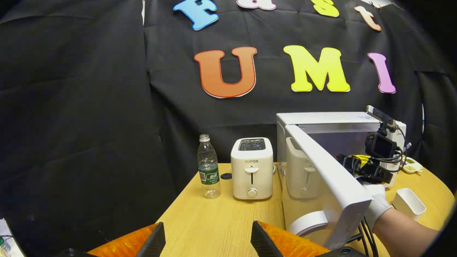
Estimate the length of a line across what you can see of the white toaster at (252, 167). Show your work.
True span ≈ 11.7 cm
Edges: (231, 169), (273, 167)
Apparent span = √((273 − 231)² + (169 − 167)²) = 42 px
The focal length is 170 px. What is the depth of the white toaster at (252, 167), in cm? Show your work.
Distance from the camera = focal length × true span / apparent span = 170 × 11.7 / 42 = 47.4 cm
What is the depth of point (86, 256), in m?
0.061
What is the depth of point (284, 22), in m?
0.630
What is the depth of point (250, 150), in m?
0.488
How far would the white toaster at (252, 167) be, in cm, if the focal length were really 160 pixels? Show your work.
Distance from the camera = focal length × true span / apparent span = 160 × 11.7 / 42 = 44.6 cm
